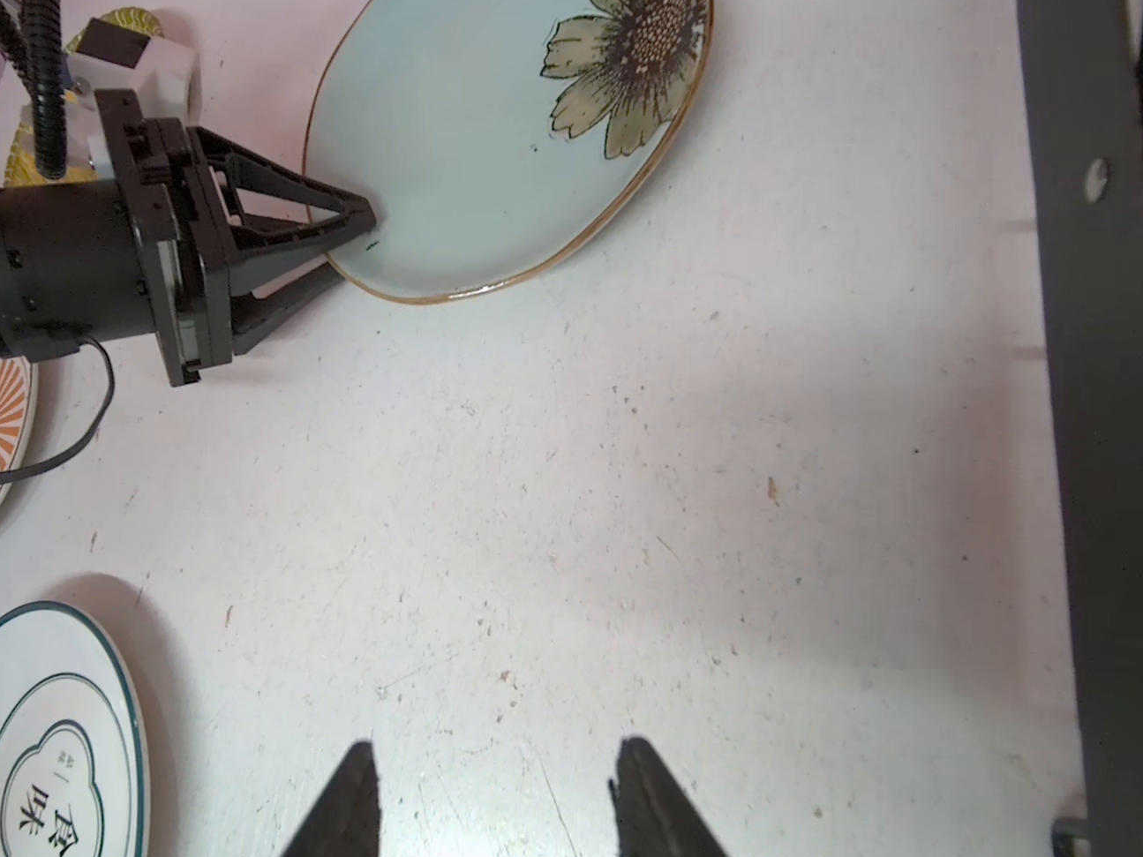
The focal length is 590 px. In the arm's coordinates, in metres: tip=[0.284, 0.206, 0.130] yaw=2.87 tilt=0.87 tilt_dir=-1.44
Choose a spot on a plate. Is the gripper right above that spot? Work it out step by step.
Plate: pixel (507, 92)
Where the gripper would land: (659, 710)
Gap right in the picture ≈ -0.050 m
Gap up in the picture ≈ 0.254 m
Picture right, in the arm's axes = (cos(yaw), sin(yaw)) = (cos(2.87), sin(2.87)) = (-0.963, 0.268)
Picture up, in the arm's axes = (-sin(yaw), cos(yaw)) = (-0.268, -0.963)
Move = gap right × picture right + gap up × picture up = -0.050 × (-0.963, 0.268) + 0.254 × (-0.268, -0.963) = (-0.020, -0.258) m
Target = tip + move = (0.284, 0.206) + (-0.020, -0.258) = (0.264, -0.052) m
Distance to move = √((-0.020)² + (-0.258)²) = 0.259 m
Lined up (within 0.02 m)? 0.259 ≥ 0.02, so no
